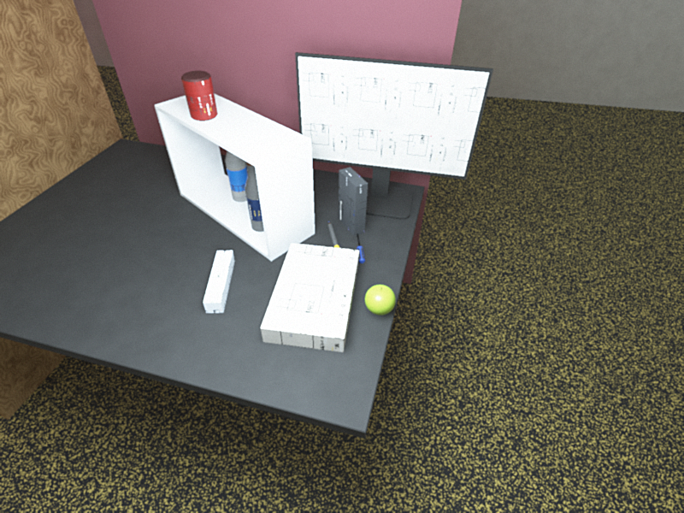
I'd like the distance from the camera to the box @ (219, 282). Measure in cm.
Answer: around 106cm
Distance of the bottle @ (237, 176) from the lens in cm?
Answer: around 130cm
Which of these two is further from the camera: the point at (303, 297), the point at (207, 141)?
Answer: the point at (207, 141)
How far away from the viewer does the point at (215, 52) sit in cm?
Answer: around 148cm
